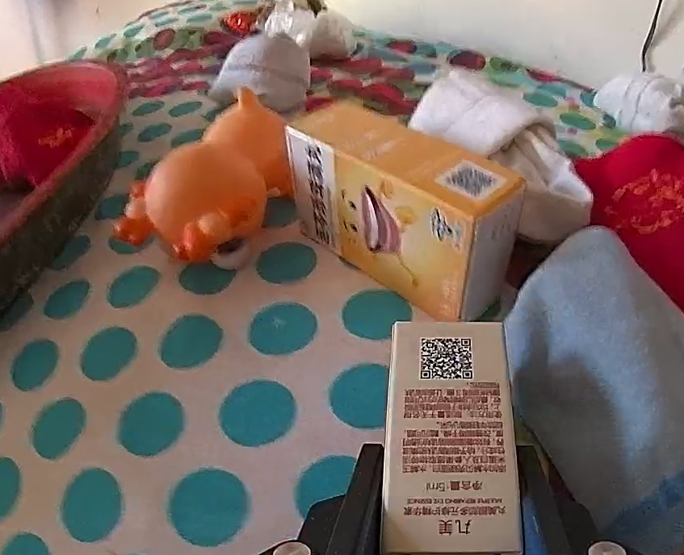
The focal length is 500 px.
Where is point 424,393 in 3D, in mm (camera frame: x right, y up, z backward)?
(19, -27, -114)

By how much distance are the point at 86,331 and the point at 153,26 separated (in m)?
0.37

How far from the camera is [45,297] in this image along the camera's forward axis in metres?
0.20

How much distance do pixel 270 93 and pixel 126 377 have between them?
0.18 meters

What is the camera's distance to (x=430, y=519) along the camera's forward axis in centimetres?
9.1

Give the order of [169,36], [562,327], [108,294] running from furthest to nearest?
1. [169,36]
2. [108,294]
3. [562,327]

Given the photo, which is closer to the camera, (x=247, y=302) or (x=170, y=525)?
(x=170, y=525)

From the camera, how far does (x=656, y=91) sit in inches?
9.46

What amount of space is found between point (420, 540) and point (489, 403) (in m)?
0.04

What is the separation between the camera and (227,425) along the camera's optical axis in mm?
149

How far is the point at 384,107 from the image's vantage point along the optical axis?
295 mm

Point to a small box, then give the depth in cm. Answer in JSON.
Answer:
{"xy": [452, 444], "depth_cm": 10.2}

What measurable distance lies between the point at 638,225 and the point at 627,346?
6.0 cm

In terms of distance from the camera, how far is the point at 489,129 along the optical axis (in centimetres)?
17.7

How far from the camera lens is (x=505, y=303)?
176 mm

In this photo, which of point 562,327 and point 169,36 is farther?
point 169,36

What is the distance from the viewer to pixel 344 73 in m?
0.34

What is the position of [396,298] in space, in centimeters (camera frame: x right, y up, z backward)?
(2.0, -0.8, -18.3)
